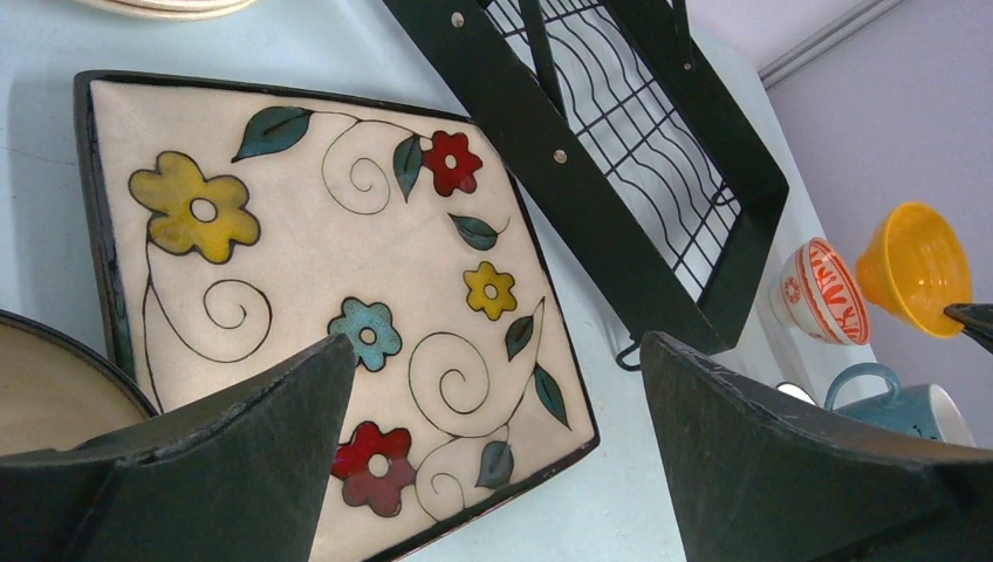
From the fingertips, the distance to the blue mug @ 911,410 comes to four hundred twenty-five millimetres.
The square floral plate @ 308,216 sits one hundred thirty-two millimetres from the gripper's fingertips.
